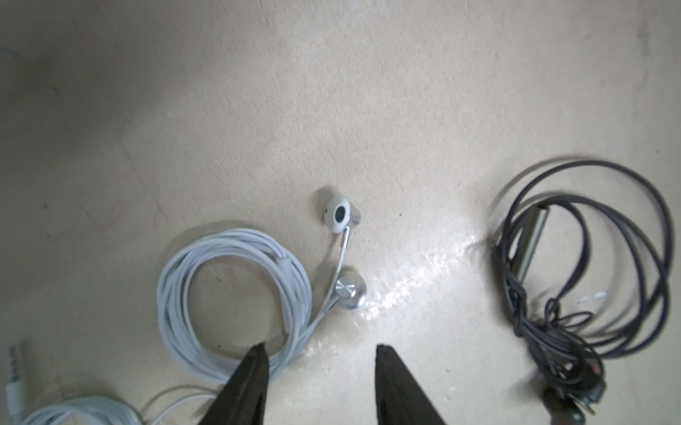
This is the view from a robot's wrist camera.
The table at (367, 82) has a depth from the camera of 112 mm.
In the real scene, the spot at (55, 65) and the white earphones at (232, 302) are separated by 111 mm, point to point.
Between the spot at (348, 374) and the table at (367, 82), the distance is 122 mm.
The segment joining the spot at (257, 124) and the spot at (35, 159) has a length of 87 mm.
The white earphones at (232, 302) lies at roughly 112 mm from the camera.
The range from the camera to the spot at (348, 374) is 122 mm.
Of the spot at (538, 129) and the spot at (35, 159), the one in front from the camera's view is the spot at (35, 159).
